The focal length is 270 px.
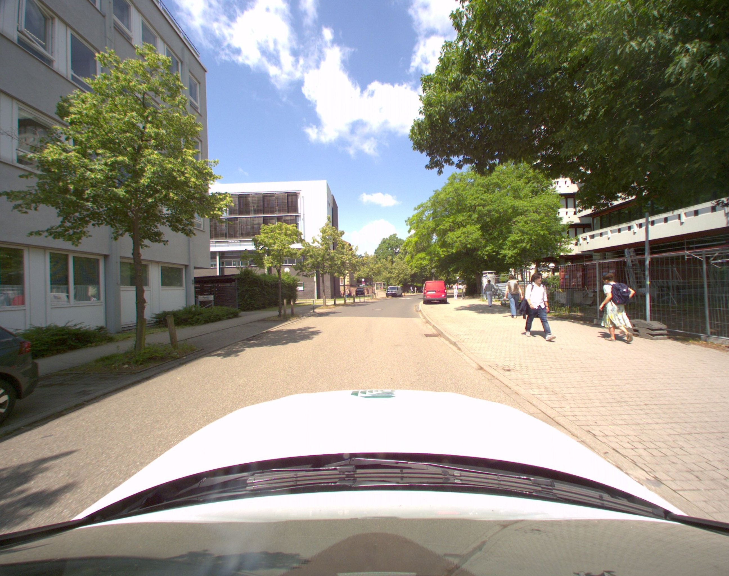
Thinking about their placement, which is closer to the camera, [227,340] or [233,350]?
[233,350]

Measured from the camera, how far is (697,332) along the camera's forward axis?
6.16 meters

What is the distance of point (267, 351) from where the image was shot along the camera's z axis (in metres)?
7.11

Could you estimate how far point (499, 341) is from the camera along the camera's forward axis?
22.3 feet

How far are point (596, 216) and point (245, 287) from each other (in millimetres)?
41560

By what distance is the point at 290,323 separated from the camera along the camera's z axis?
43.2 ft

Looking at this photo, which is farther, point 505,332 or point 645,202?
point 645,202

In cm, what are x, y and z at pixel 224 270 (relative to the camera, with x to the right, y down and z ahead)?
(-2178, -231, 4096)

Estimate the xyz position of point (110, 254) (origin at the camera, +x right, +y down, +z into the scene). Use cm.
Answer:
(-1027, -123, 1081)

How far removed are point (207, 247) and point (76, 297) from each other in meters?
8.18

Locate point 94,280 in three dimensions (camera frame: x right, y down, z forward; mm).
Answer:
(-10765, -229, 10666)

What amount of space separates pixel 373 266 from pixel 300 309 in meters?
17.8

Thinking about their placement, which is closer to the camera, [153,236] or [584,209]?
[153,236]

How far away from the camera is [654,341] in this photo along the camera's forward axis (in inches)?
244

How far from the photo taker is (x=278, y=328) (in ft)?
37.9

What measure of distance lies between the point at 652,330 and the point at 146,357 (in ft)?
37.6

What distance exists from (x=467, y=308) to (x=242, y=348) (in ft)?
39.7

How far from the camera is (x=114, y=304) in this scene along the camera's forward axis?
10839 mm

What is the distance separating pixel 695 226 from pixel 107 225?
37.8m

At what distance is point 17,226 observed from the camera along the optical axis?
801cm

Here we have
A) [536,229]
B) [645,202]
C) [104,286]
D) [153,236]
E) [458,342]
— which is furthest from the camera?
[536,229]

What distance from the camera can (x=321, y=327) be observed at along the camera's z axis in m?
10.7

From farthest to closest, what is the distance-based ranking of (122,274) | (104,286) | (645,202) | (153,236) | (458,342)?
(645,202), (122,274), (104,286), (153,236), (458,342)
